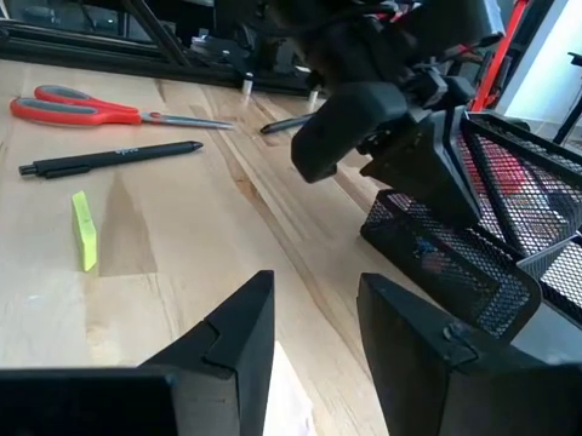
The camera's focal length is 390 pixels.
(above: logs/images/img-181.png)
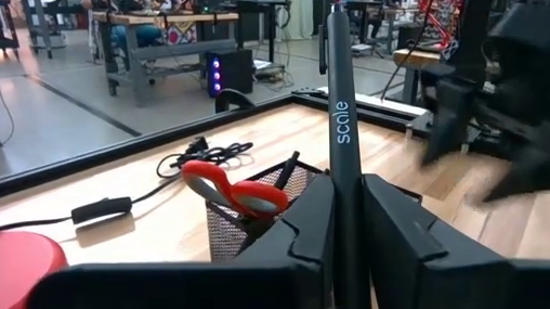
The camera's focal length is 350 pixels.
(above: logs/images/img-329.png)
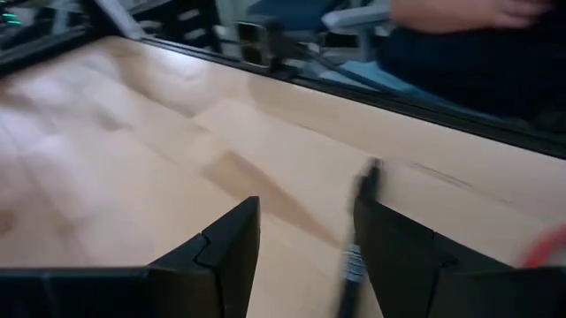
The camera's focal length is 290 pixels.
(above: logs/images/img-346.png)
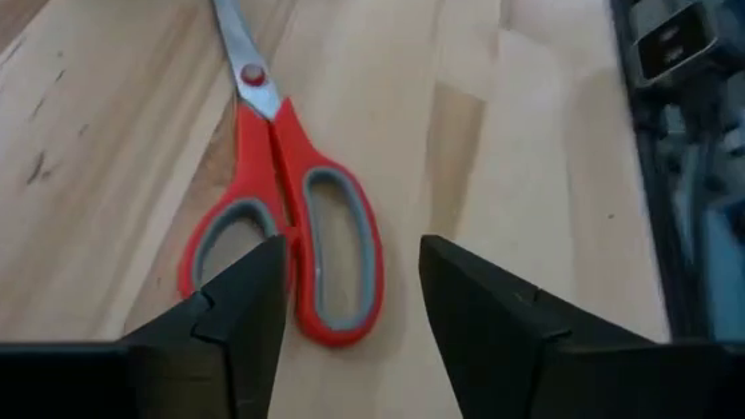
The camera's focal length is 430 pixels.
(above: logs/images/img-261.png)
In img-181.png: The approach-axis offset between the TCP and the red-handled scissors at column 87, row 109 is 26 cm.
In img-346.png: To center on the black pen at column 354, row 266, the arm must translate right.
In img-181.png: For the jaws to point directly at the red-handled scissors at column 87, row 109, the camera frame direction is up.
